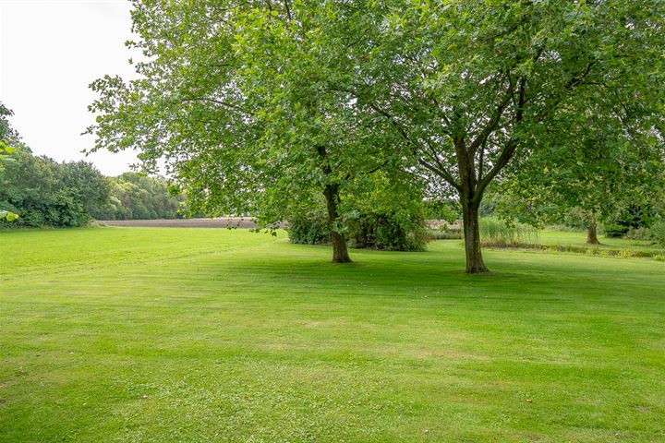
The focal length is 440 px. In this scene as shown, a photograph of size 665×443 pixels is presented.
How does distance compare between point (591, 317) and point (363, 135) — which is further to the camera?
point (363, 135)

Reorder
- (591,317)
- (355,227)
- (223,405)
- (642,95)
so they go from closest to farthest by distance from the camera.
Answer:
(223,405) < (591,317) < (642,95) < (355,227)

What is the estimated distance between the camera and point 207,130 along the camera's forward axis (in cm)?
1418

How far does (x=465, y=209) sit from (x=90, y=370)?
429 inches

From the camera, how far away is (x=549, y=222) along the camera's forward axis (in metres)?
11.3

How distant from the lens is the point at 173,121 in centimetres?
1370

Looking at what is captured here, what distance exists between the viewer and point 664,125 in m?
9.61

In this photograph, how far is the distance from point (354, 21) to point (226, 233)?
116 feet

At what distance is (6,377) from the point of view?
489cm

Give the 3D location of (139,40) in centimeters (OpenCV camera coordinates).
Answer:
(-712, -671, 1616)

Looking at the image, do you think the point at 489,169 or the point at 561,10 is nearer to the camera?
the point at 561,10

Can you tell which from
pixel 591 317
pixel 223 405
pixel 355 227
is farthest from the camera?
pixel 355 227

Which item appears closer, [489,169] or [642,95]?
[642,95]

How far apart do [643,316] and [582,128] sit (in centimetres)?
473

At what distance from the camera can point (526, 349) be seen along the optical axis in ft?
19.5

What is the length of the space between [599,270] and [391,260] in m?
7.67

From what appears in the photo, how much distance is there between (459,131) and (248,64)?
18.9 feet

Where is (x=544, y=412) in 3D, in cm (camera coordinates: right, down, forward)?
(199, 179, 410)

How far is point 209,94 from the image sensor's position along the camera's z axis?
49.6 ft

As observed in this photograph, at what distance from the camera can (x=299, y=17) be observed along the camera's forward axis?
12.2m

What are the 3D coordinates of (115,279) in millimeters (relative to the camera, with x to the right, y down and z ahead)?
(-6191, 1650, 12484)

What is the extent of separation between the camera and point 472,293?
34.1 feet

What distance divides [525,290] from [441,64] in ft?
19.4
